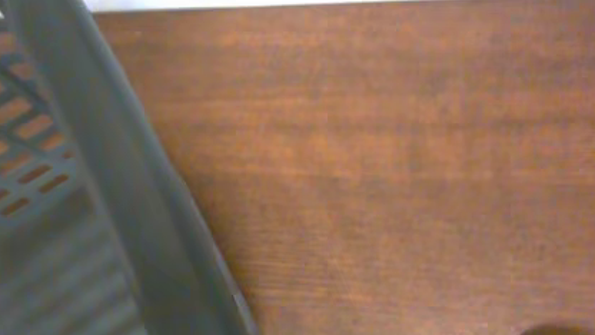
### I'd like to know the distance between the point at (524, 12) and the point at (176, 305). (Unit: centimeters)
It's about 39.0 cm.

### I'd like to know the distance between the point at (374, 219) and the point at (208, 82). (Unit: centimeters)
It's about 17.8 cm.

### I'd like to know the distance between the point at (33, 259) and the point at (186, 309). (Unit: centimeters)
It's about 32.1 cm.

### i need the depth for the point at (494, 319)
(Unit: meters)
Looks like 0.343 m.

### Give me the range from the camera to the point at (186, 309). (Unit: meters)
Approximately 0.089 m.

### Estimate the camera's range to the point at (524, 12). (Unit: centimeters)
It's 39.2 cm away.

